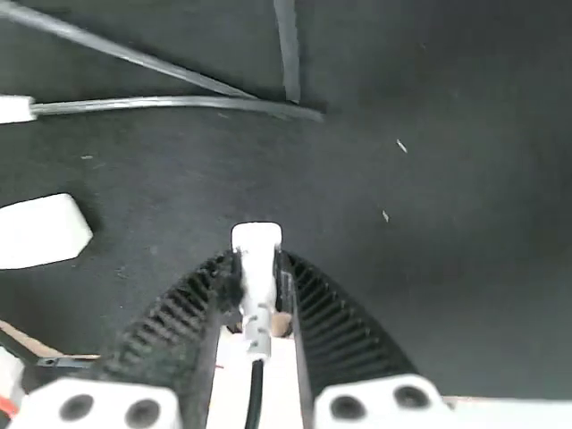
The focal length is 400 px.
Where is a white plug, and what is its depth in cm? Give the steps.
Location: (256, 241)
Endpoints: (256, 222), (256, 359)
Apparent size = 359 - 222 = 137 px
Real size ≈ 4.3 cm
Distance = focal length × real size / apparent size = 400 × 4.3 / 137 = 12.6 cm
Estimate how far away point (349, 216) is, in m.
0.20
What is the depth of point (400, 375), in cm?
8.1
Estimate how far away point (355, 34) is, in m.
0.16
